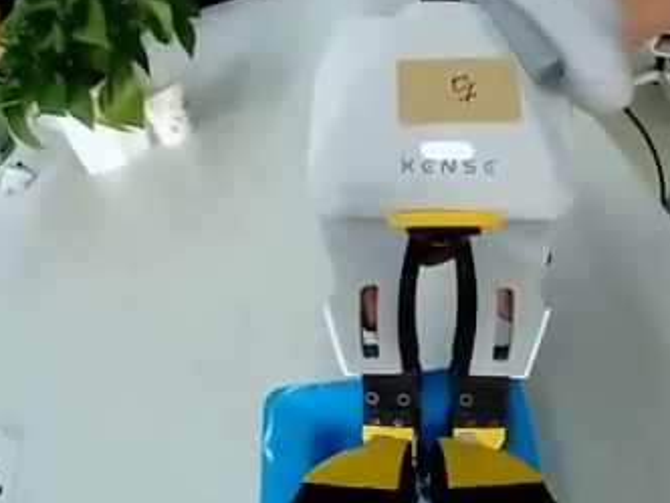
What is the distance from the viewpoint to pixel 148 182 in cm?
48.9

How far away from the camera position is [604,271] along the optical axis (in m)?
0.256

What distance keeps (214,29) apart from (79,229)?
83.8cm

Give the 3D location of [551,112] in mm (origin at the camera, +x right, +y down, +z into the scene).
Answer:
(47, -32, 82)

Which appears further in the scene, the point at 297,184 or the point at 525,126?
the point at 297,184

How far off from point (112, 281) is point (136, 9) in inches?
12.37

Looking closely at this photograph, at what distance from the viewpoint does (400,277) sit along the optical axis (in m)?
0.149

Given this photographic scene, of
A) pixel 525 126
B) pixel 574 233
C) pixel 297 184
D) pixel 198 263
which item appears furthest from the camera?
pixel 297 184

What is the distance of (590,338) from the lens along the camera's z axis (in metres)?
0.226

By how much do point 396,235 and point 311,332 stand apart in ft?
0.503

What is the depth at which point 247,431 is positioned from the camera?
243mm

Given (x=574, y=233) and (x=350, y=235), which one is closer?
(x=350, y=235)

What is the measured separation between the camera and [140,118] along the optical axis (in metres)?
0.455

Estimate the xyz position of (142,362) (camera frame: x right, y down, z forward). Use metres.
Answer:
(-0.152, 0.084, 0.298)

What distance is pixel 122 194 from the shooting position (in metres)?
0.487

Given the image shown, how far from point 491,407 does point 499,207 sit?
9.4 centimetres

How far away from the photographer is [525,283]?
138 millimetres

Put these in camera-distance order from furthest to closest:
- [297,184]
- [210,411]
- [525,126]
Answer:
[297,184] > [210,411] > [525,126]

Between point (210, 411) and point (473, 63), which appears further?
point (210, 411)

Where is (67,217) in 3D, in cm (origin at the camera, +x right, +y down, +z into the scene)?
(-36.6, -4.4, 49.3)

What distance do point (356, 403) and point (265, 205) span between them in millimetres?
238

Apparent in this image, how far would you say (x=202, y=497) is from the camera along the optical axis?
21.7 centimetres

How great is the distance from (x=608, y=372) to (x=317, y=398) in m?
0.170
